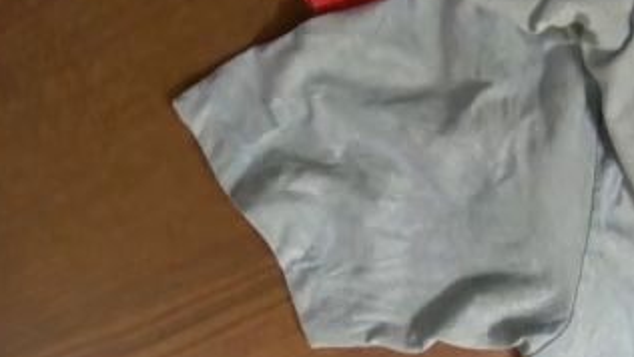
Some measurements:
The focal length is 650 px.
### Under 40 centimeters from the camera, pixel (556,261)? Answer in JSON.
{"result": true}

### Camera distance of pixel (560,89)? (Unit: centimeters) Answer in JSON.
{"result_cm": 27.0}

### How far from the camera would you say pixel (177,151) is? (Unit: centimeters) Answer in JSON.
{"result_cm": 31.3}

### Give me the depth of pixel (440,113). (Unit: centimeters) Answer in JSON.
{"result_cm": 28.5}

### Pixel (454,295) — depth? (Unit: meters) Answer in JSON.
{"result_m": 0.310}

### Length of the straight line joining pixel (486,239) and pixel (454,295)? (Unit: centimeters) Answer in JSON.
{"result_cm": 3.2}

